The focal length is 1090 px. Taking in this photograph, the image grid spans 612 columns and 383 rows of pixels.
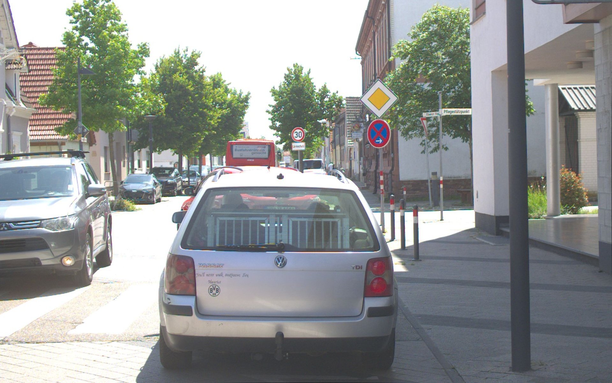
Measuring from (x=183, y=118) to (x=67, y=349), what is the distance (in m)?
59.4

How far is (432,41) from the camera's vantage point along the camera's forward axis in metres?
37.8

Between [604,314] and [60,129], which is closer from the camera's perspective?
[604,314]

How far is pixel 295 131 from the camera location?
45.6 m

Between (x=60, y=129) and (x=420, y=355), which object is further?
(x=60, y=129)

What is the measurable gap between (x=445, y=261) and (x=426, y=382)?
8.91 m

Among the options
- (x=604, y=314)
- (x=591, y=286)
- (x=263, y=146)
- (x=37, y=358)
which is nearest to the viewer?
(x=37, y=358)

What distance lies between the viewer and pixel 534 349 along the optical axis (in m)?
7.67

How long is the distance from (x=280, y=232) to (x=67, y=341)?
3036 millimetres

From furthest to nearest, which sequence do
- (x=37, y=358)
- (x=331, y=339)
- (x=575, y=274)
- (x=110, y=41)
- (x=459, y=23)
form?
(x=110, y=41), (x=459, y=23), (x=575, y=274), (x=37, y=358), (x=331, y=339)

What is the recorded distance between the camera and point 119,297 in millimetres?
12808

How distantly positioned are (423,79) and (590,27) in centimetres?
2428

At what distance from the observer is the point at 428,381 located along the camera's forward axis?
24.3ft

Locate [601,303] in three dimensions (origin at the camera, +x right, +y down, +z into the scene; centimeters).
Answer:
(306, 118, 1124)

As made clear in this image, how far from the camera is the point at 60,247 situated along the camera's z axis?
13.4 m

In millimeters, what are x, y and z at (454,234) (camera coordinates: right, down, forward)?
(3039, 936, 22100)

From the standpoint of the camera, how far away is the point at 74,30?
45.7 meters

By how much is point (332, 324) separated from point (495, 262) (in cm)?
942

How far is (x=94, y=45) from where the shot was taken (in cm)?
4520

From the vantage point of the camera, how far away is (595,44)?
16.5 meters

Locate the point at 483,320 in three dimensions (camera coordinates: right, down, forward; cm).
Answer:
(173, 127, 1054)

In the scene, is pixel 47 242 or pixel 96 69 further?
pixel 96 69

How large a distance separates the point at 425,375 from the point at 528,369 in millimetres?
780
